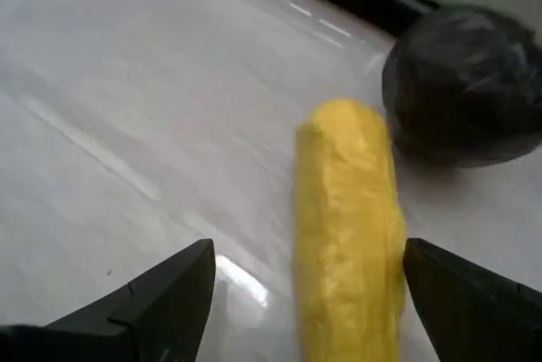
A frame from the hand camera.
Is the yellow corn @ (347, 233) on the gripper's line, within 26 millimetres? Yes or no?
Yes
